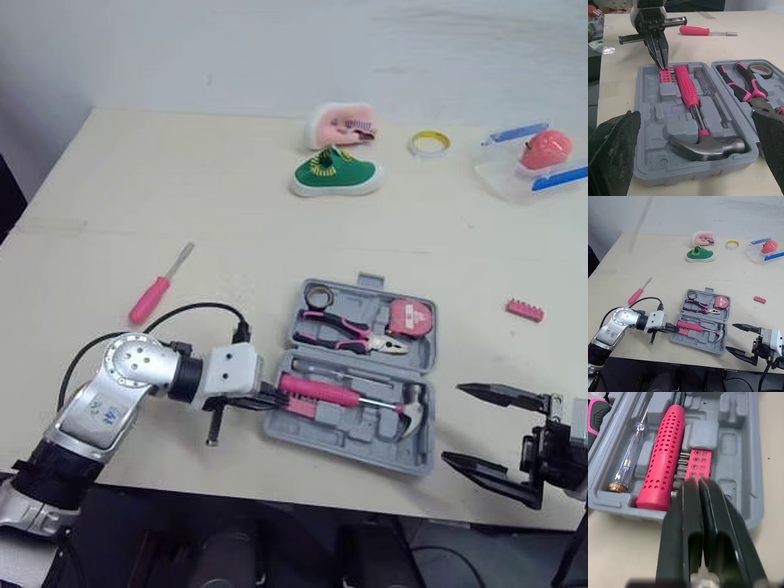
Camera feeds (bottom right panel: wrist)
please estimate depth for the surface at (617, 568)
Reply in plain English.
4.1 inches from the camera.
i need the depth for the surface at (634, 494)
Reply in plain English.
The camera is 4.4 inches from the surface at (634, 494).
From where this photo was taken, how far away is the surface at (722, 450)? Reply in plain English.
Its depth is about 5.2 inches.
Is the pink bit holder at (698, 464) nearer than 6 inches to the camera or not? Answer yes or no.
yes
What's the camera's distance to the surface at (709, 530)? Reply in plain English.
It's about 2.4 inches away.
Compute the depth of the surface at (724, 451) in camera coordinates. Reply in plain English.
Looks like 5.2 inches.
Is the camera more than 10 inches away from the surface at (588, 516)? Answer yes or no.
no
how far the surface at (709, 530) from the pink bit holder at (698, 464)
Reply in plain English.
They're about 2.5 inches apart.
